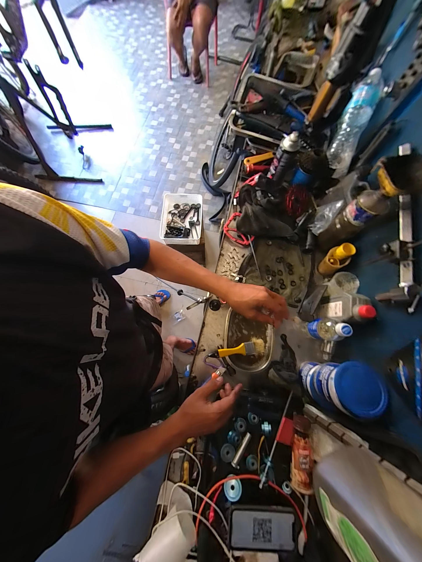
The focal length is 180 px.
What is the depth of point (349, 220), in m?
0.50
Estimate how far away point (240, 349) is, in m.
0.54
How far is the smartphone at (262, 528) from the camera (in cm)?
39.9
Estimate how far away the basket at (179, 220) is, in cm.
115.8
